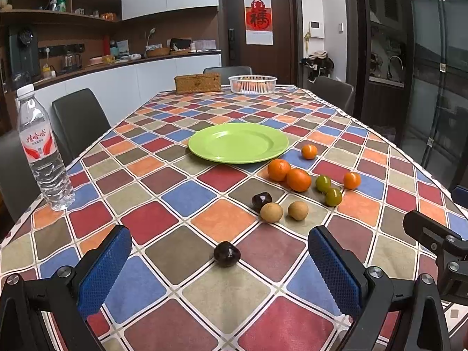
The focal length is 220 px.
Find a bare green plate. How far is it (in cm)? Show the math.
Position in the image: (238, 142)
Endpoints: (187, 145), (289, 141)
Size in the image = √((289 − 187)² + (145 − 141)²) = 102 px
Physical size ≈ 22.3 cm
Distance from the camera = focal length × physical size ÷ size in the image = 220 × 22.3 ÷ 102 = 48.1 cm
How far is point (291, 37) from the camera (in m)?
2.218
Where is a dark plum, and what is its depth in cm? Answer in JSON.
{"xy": [226, 254], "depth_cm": 21.1}
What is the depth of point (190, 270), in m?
0.215
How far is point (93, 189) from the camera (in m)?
0.360
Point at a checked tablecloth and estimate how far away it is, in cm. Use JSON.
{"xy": [187, 194], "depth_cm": 33.9}
